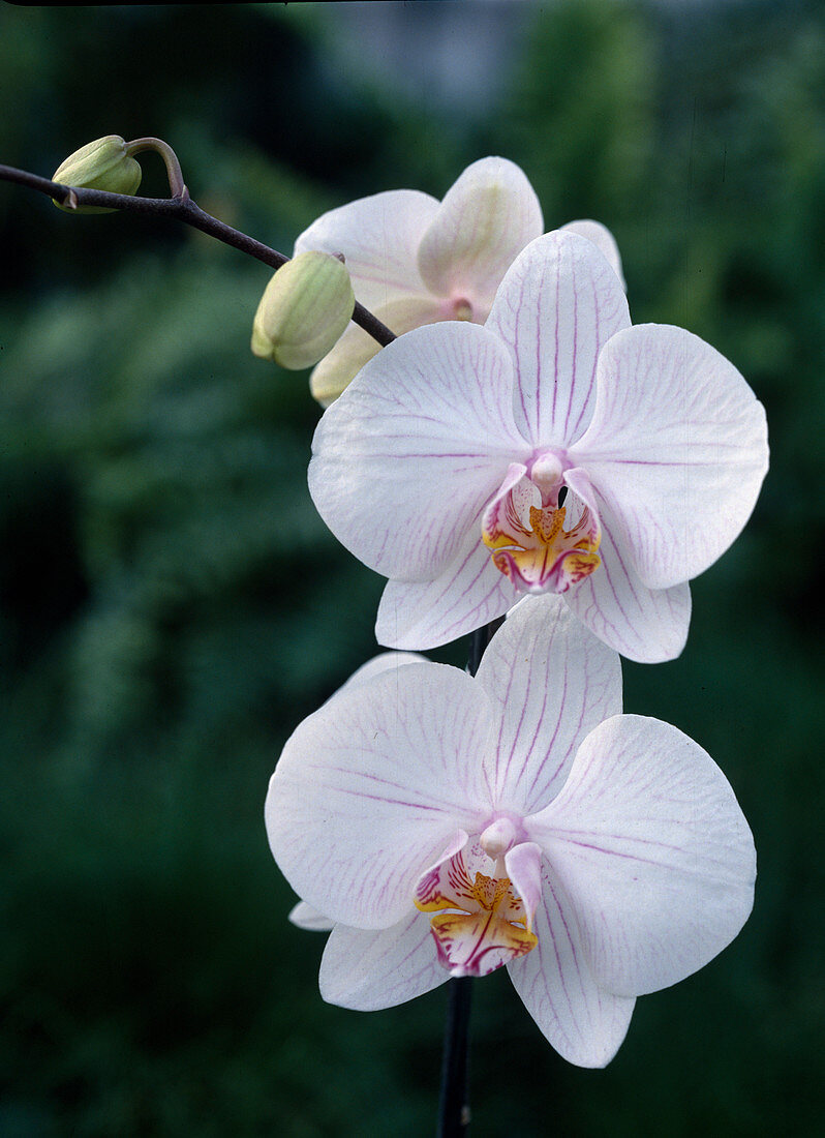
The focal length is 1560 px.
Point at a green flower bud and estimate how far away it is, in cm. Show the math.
Pixel: (303, 310)
Endpoints: (274, 360), (335, 258)
Apparent size = sqrt((335 - 274)^2 + (360 - 258)^2) = 119 px
Actual size ≈ 2.3 cm
Distance from the camera = focal length * actual size / apparent size = 1560 * 2.3 / 119 = 30.2 cm
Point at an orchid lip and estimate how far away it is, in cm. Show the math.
Pixel: (476, 909)
Endpoints: (470, 843), (481, 976)
Apparent size = sqrt((481 - 470)^2 + (976 - 843)^2) = 133 px
Actual size ≈ 2.6 cm
Distance from the camera = focal length * actual size / apparent size = 1560 * 2.6 / 133 = 30.5 cm
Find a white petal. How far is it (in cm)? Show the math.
Pixel: (650, 855)
Endpoints: (628, 716), (668, 985)
Apparent size = sqrt((668 - 628)^2 + (985 - 716)^2) = 272 px
Actual size ≈ 5.4 cm
Distance from the camera = focal length * actual size / apparent size = 1560 * 5.4 / 272 = 31.0 cm
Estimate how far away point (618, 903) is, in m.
0.315
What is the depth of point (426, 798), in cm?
32.6
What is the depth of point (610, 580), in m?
0.318
